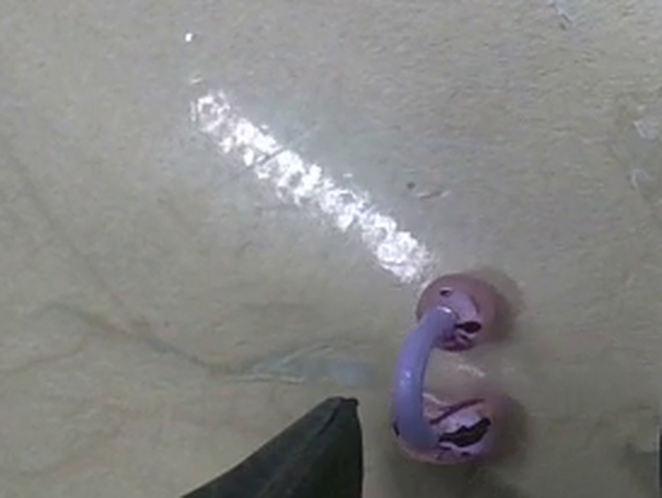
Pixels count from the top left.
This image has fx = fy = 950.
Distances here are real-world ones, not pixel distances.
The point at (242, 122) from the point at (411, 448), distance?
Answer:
6.2cm
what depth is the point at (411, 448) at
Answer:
16.0cm
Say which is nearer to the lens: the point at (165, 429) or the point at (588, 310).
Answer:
the point at (588, 310)
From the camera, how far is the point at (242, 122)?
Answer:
16.9cm
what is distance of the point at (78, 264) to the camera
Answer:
18.5cm
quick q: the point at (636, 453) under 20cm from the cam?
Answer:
yes
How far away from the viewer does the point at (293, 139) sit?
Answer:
16.6cm
